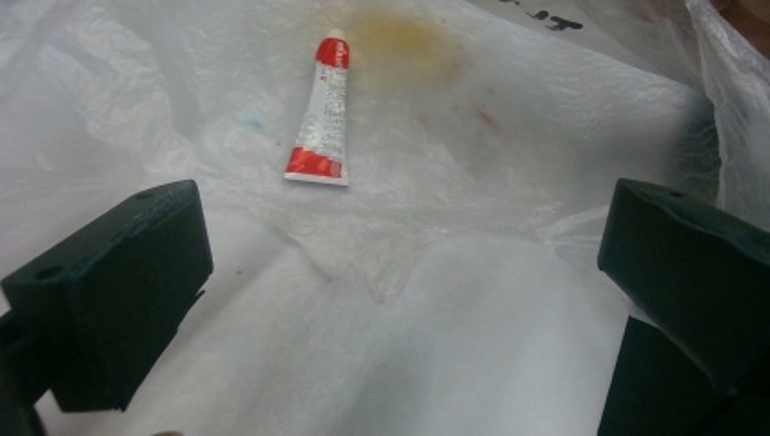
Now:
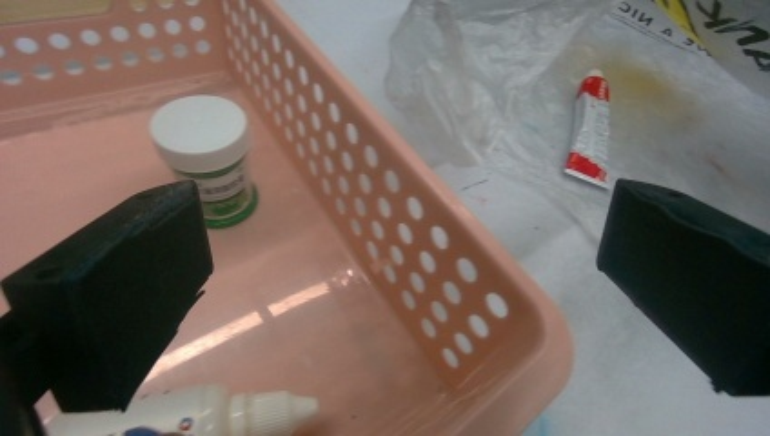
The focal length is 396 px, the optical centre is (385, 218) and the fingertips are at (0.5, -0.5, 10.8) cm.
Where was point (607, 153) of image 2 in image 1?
[341, 137]
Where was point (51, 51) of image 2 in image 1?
out of view
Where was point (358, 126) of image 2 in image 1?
out of view
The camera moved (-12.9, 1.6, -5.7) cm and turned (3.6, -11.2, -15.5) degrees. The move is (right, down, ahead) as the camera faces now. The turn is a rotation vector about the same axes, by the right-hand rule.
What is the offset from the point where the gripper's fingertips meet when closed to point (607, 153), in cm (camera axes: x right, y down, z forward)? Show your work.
In image 1: (341, 137)
Lens distortion: small
Without the rotation = (341, 137) rotated by (-3.6, 11.2, 15.5) degrees = (438, 164)
Disparity in x = 438 - 607 = -169 px
Pixels from centre = 438 - 385 = 53 px
Depth = (focal length × move right - pixels from centre × move ahead) / disparity = (396 × (-12.9) - 53 × (-5.7)) / (-169) = (-5108.4 - (-302.1)) / (-169) = -4806.3 / (-169) = 28.4 cm
Right of the camera = (x - centre x) × depth / focal length = (607 - 385) × 28.4 / 396 = 15.9 cm
Down from the camera = (y - centre y) × depth / focal length = (153 - 218) × 28.4 / 396 = -4.7 cm
From the fingertips = (right, down, depth) - fingertips = (15.9, -4.7, 28.4) - (0.5, -0.5, 10.8) = (15.4, -4.2, 17.6) cm
Would closing now pinch that exact spot? no
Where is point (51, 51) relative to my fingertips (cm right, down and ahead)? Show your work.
In image 1: out of view, so can't triangulate
Depth by eye ≈ 22.2 cm
Right of the camera ≈ -18.9 cm
Down from the camera ≈ -9.5 cm
From the fingertips = (right, down, depth) - fingertips = (-18.9, -9.5, 22.2) - (0.5, -0.5, 10.8) = (-19.4, -9.0, 11.4) cm
Would closing now pinch that exact spot? no
